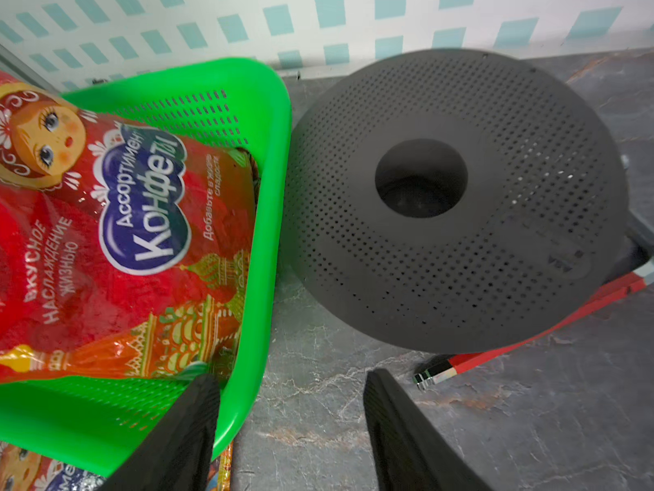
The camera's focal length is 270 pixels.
Scanning the photo from its right edge to its left, does the centre come before or after the red bag near (80, 270)?
a: after b: before
b
From the camera's point of view, which way should the gripper move to get away from the dark grey perforated spool, right or left?
a: left b: right
a
Which way, right or left, would I slide the gripper in a photo edit to move it away from the dark grey perforated spool?
a: right b: left
b
